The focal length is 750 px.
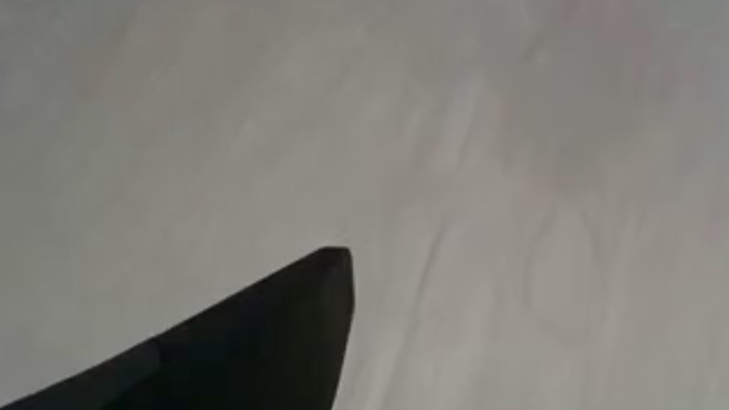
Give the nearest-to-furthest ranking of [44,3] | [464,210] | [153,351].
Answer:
[153,351], [464,210], [44,3]

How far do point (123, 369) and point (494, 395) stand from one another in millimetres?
108

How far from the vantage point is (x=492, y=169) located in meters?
0.196

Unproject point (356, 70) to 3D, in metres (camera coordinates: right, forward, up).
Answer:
(-0.002, 0.226, 0.041)

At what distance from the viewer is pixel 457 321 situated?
0.177m

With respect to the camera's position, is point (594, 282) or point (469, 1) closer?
point (594, 282)

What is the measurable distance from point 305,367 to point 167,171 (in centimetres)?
14.2

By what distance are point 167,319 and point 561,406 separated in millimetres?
100

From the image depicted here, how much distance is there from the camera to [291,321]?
89 millimetres

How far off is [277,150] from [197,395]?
0.491 feet

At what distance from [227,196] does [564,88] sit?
0.098m

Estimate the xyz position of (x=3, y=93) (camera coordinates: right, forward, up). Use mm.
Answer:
(-113, 258, 36)

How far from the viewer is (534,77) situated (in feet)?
0.682

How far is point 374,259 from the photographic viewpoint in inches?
7.54

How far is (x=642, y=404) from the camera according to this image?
6.15 inches

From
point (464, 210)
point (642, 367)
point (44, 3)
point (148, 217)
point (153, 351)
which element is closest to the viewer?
point (153, 351)

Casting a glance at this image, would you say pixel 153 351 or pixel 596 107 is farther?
pixel 596 107

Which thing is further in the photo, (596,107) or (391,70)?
(391,70)

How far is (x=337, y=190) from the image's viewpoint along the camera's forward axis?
205 millimetres

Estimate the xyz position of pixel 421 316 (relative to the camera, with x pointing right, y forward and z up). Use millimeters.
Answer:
(14, 180, -26)

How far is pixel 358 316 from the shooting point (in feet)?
0.606

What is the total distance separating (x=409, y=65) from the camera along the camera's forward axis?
221 millimetres

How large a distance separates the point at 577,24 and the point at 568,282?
0.275ft
